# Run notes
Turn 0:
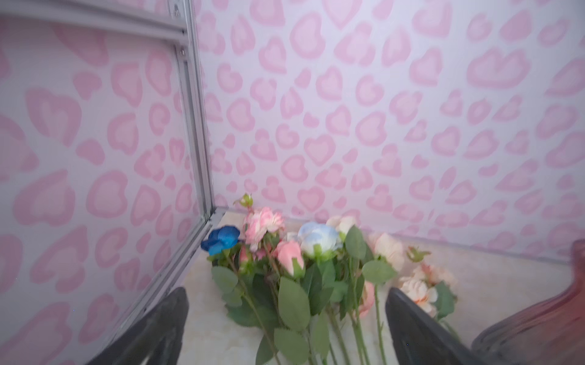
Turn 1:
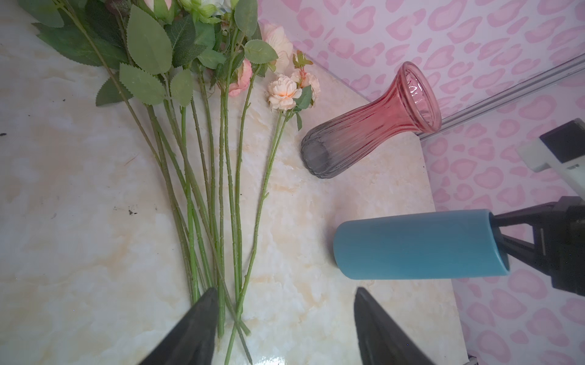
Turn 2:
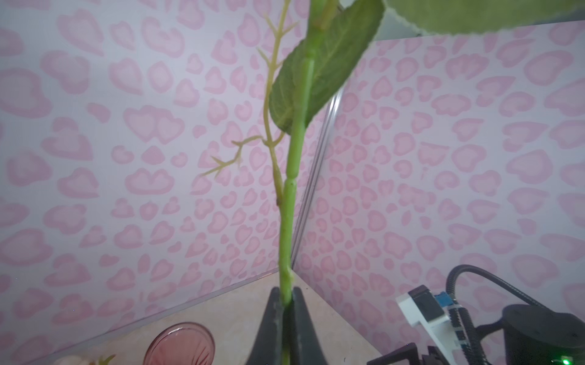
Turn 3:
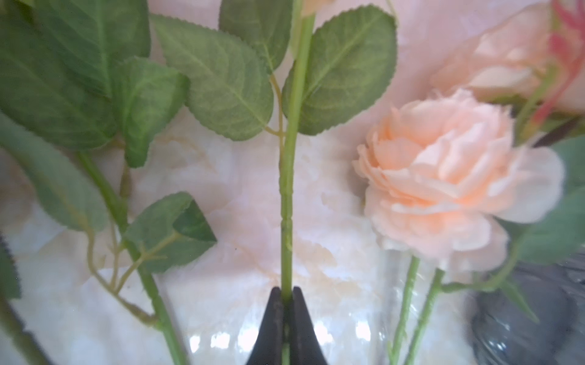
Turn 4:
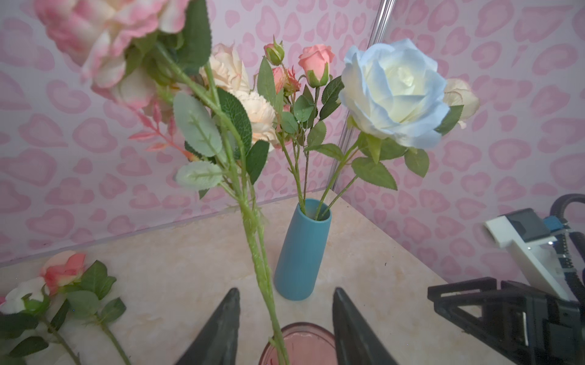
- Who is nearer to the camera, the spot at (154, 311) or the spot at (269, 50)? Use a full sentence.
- Between the spot at (154, 311) and the spot at (269, 50), the one closer to the camera is the spot at (269, 50).
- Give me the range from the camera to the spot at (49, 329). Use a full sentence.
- The estimated depth of the spot at (49, 329) from the camera is 34.2 centimeters.
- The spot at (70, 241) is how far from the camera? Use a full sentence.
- Judging by eye, the spot at (70, 241) is 49.0 centimeters from the camera.
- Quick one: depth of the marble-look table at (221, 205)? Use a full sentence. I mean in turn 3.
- Judging by eye, the marble-look table at (221, 205) is 10.3 centimeters from the camera.
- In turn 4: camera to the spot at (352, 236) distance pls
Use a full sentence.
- Measured from the camera, the spot at (352, 236) is 69.0 centimeters away.
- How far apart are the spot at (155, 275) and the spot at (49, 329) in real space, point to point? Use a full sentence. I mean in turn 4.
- The direct distance between the spot at (155, 275) and the spot at (49, 329) works out to 16.2 centimeters.
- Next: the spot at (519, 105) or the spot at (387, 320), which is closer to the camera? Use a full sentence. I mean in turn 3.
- When the spot at (519, 105) and the spot at (387, 320) are compared by distance to the camera, the closer is the spot at (519, 105).
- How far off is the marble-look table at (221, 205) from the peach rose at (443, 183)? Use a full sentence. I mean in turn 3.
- The segment joining the peach rose at (443, 183) and the marble-look table at (221, 205) has a length of 9.3 centimeters.
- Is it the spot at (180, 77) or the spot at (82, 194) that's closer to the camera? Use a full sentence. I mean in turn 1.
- Between the spot at (180, 77) and the spot at (82, 194), the one closer to the camera is the spot at (82, 194).
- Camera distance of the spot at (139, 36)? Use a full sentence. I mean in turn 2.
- The spot at (139, 36) lies at roughly 41.2 centimeters from the camera.
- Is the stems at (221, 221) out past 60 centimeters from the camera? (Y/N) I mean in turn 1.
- N.
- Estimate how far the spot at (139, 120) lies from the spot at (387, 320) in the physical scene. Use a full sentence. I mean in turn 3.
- The 3D distance between the spot at (387, 320) and the spot at (139, 120) comes to 15.6 centimeters.
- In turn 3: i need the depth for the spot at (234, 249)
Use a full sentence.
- Looking through the camera, the spot at (234, 249) is about 10.6 centimeters away.
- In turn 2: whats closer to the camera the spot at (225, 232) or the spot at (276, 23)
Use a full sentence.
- Between the spot at (276, 23) and the spot at (225, 232), the nearer to the camera turns out to be the spot at (276, 23).
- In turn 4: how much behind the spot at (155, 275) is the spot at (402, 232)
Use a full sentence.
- Compared with the spot at (155, 275), the spot at (402, 232) is farther from the lens by 29.1 centimeters.
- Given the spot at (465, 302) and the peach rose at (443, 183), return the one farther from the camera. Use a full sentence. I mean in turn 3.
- When the spot at (465, 302) and the peach rose at (443, 183) are compared by camera distance, the farther is the spot at (465, 302).
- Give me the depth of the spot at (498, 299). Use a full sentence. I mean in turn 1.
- Seen from the camera, the spot at (498, 299) lies at a depth of 61.5 centimeters.
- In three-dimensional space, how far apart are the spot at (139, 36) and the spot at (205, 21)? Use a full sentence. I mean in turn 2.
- Between the spot at (139, 36) and the spot at (205, 21), the distance is 14.6 centimeters.
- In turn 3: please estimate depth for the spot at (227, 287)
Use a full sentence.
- The picture puts the spot at (227, 287) at a depth of 10.7 centimeters.
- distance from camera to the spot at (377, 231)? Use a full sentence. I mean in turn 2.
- The distance from the camera to the spot at (377, 231) is 73.2 centimeters.
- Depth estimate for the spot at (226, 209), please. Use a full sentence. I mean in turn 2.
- In camera coordinates, the spot at (226, 209) has a depth of 66.8 centimeters.
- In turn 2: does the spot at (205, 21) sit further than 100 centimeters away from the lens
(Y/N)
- N.
